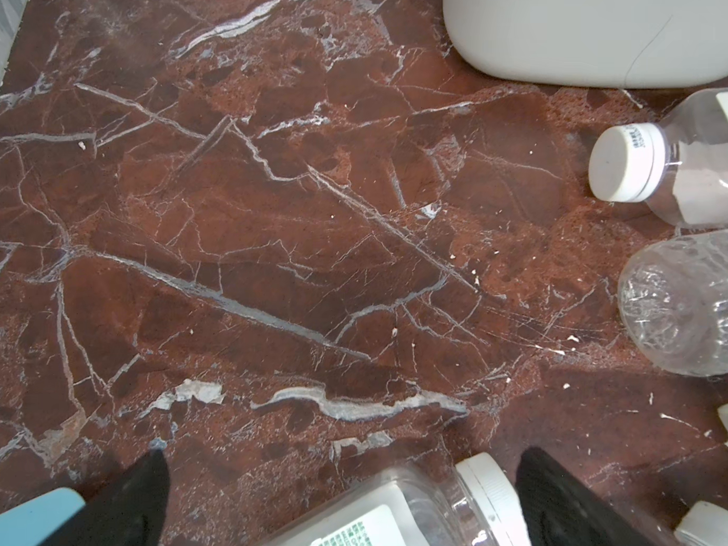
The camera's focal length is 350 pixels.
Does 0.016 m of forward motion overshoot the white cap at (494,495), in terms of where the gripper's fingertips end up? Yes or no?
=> No.
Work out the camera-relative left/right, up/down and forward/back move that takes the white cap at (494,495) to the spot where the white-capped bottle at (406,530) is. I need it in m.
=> 0.038 m left, 0.013 m down and 0.001 m back.
